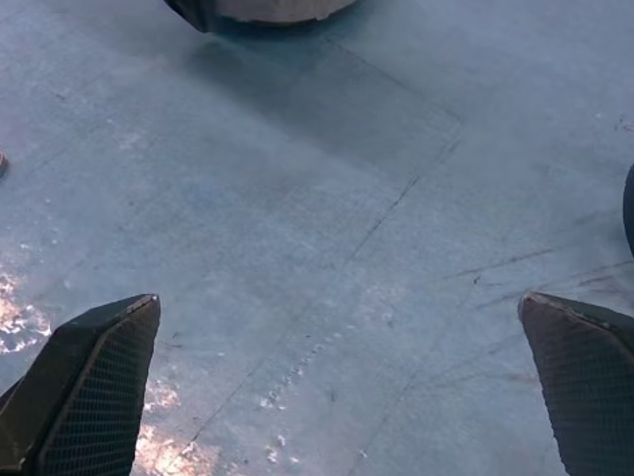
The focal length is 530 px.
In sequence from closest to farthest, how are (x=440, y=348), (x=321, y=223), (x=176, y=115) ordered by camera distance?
(x=440, y=348) < (x=321, y=223) < (x=176, y=115)

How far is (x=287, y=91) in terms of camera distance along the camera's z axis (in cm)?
22.5

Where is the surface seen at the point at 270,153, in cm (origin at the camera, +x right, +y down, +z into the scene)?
(-1.8, -3.2, 20.3)

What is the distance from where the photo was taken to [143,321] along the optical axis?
0.300 ft

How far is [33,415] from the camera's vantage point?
6.0 centimetres

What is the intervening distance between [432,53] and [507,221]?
0.097 metres

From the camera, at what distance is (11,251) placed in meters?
0.171

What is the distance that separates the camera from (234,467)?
0.134m

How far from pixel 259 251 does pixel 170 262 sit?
29 mm

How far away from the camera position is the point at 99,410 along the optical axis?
0.072 metres

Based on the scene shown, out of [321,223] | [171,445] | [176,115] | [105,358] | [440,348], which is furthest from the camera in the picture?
[176,115]

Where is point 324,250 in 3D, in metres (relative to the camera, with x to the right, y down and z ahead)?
(0.002, 0.004, 0.177)

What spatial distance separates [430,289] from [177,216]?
3.47 inches

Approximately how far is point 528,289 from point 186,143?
0.132m

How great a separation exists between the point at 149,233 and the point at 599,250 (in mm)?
150

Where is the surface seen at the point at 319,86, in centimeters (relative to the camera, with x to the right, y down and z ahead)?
(0.1, -6.4, 22.8)

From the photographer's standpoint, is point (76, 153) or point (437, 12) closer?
point (76, 153)

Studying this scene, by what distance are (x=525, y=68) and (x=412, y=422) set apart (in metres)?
0.170

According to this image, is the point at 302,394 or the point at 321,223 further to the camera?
the point at 321,223

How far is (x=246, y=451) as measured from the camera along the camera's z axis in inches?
5.40

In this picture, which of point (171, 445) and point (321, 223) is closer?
point (171, 445)

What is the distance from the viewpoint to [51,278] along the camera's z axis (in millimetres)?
165

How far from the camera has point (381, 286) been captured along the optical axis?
6.67 inches
